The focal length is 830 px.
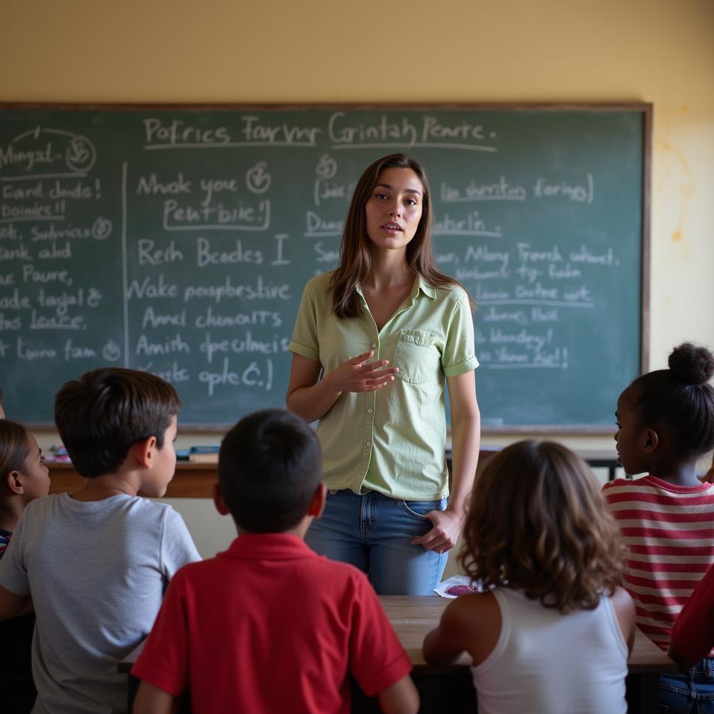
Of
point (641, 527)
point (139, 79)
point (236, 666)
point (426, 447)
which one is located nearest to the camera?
point (236, 666)

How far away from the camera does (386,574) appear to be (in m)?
1.83

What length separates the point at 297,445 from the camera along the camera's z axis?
49.3 inches

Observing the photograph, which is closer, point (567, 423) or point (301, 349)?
point (301, 349)

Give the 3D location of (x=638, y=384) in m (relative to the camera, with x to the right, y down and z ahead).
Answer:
(0.60, 0.06, 1.77)

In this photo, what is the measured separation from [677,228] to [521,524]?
116 inches

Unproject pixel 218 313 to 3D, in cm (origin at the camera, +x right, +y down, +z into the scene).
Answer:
(-64, -20, 384)

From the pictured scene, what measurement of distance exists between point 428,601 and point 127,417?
0.69 meters

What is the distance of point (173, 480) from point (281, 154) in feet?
5.09

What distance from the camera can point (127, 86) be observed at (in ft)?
12.4

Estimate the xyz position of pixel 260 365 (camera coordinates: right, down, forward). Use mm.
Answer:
(-453, 42, 3850)

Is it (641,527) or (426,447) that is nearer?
(641,527)

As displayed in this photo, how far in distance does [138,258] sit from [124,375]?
2.39 m

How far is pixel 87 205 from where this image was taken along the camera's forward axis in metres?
3.81

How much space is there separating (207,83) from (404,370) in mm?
2438

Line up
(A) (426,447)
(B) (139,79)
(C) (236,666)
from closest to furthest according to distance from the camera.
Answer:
(C) (236,666) < (A) (426,447) < (B) (139,79)

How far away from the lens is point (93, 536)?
1.42 meters

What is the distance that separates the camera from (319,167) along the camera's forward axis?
3.81 m

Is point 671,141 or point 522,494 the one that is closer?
point 522,494

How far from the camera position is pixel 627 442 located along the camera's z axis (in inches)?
68.8

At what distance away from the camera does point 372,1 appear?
3.76 metres

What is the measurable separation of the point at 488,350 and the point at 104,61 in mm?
2221

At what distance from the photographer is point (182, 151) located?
149 inches
